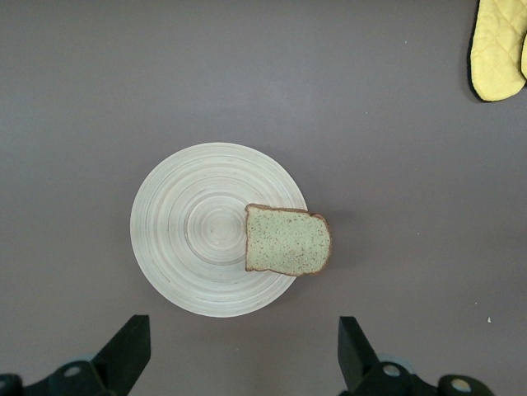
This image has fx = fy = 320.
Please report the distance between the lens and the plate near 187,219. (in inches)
21.5 inches.
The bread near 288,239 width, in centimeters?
Probably around 13.7 centimeters.
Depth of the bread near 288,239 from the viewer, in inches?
Maybe 20.3 inches.
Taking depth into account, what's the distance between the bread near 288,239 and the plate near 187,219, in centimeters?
That's roughly 17.7 centimeters.
